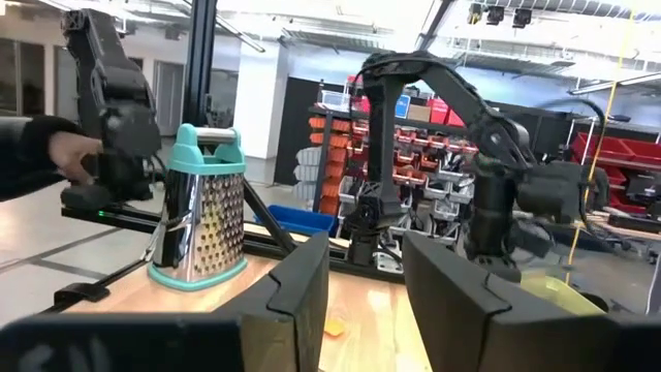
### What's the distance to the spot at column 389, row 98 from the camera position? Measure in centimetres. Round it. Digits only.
59

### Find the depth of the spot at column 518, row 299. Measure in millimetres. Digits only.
62

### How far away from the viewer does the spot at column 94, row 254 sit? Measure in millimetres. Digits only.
2224

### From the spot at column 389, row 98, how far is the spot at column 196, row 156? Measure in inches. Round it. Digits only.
13

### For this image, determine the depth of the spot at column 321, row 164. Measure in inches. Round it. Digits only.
103

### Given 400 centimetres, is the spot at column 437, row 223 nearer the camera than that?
yes

